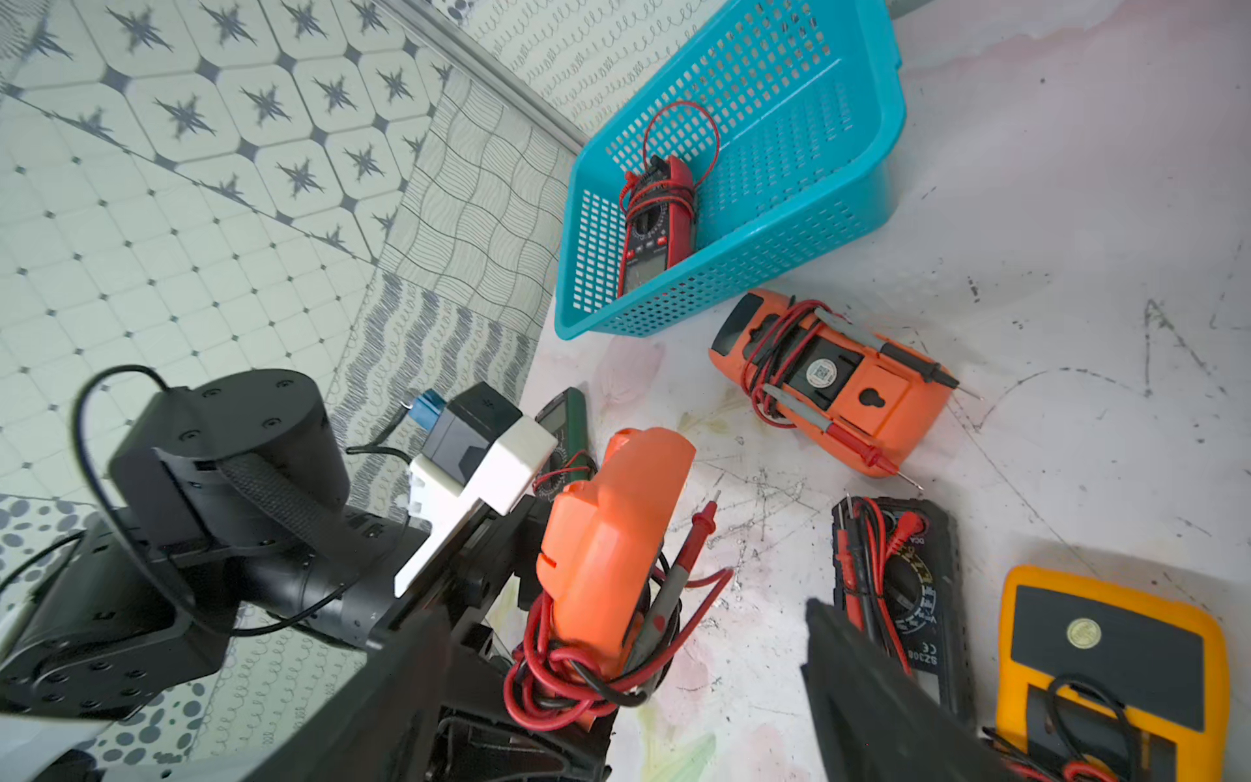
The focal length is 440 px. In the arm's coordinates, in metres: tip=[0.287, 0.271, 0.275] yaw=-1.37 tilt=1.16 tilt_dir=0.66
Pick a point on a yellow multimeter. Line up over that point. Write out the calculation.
Yellow multimeter: pixel (1092, 631)
Where the gripper would land: (925, 639)
Gap right in the picture ≈ 0.067 m
Gap up in the picture ≈ 0.004 m
Picture right, in the arm's axes = (cos(yaw), sin(yaw)) = (cos(-1.37), sin(-1.37)) = (0.199, -0.980)
Picture up, in the arm's axes = (-sin(yaw), cos(yaw)) = (0.980, 0.199)
Move = gap right · picture right + gap up · picture up = 0.067 · (0.199, -0.980) + 0.004 · (0.980, 0.199) = (0.017, -0.065) m
Goal = tip + move = (0.287, 0.271) + (0.017, -0.065) = (0.304, 0.206) m
Length of the move = √(0.017² + (-0.065)²) = 0.067 m
Lined up to begin with (within 0.02 m)? 0.067 ≥ 0.02, so no
